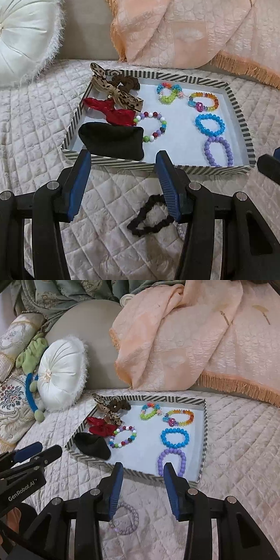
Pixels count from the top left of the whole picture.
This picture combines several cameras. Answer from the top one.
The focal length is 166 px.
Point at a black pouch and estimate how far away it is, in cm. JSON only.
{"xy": [111, 138], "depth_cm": 24.9}
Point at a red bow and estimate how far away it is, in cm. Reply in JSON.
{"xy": [116, 114], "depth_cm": 30.3}
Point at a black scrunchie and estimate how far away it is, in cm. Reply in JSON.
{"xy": [134, 229], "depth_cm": 18.9}
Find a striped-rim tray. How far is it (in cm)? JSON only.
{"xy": [238, 111], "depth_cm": 29.2}
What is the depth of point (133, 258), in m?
0.16
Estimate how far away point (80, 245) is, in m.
0.17
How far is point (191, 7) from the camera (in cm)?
34.5
